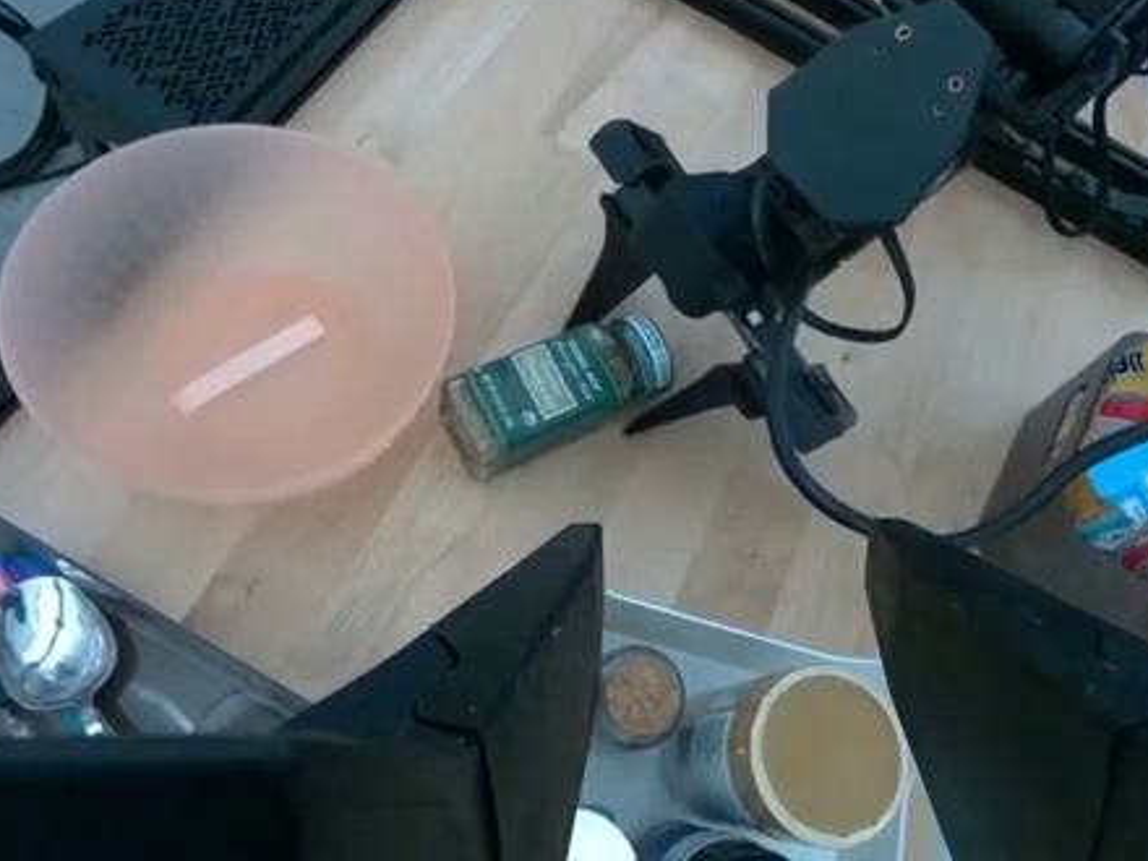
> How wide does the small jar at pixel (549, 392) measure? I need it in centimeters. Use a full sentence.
Edge to edge, the small jar at pixel (549, 392) spans 4.6 centimeters.
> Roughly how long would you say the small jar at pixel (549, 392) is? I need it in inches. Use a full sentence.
Lengthwise, the small jar at pixel (549, 392) comes in at around 4.4 inches.
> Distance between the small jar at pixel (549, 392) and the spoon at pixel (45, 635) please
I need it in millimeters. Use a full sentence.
The estimated distance from the spoon at pixel (45, 635) to the small jar at pixel (549, 392) is 215 millimeters.
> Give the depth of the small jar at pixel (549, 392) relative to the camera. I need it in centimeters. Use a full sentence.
The small jar at pixel (549, 392) sits 38.7 centimeters from the camera.
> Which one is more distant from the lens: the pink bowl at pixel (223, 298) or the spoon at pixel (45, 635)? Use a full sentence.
Between the pink bowl at pixel (223, 298) and the spoon at pixel (45, 635), the object deeper in the scene is the pink bowl.
